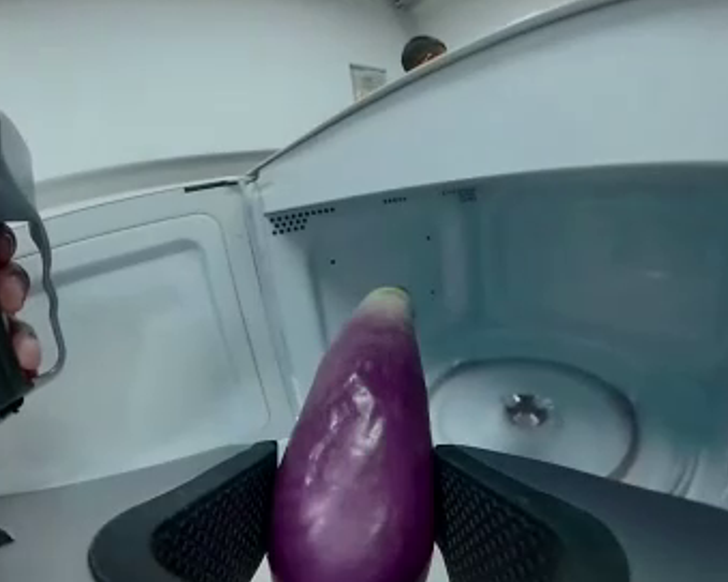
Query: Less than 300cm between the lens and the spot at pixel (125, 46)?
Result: yes
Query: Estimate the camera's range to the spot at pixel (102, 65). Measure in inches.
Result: 55.5in
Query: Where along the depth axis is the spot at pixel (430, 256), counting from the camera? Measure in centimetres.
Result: 37.4cm
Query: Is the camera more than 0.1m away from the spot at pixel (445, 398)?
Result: yes
